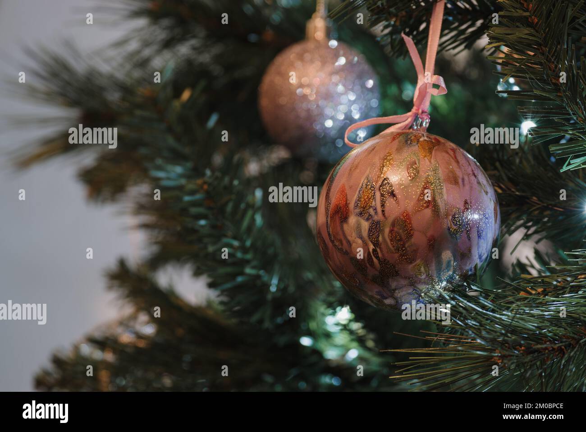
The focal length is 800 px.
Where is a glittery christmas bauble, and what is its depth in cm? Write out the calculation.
Pixel: (406, 218)
Endpoints: (324, 254), (489, 181)
Size in pixels = √((489 − 324)² + (254 − 181)²) = 180 px
True size ≈ 8.0 cm
Depth = focal length × true size / size in pixels = 800 × 8.0 / 180 = 35.6 cm
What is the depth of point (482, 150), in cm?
44.6
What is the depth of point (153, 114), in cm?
51.8
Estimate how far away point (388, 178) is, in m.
0.353
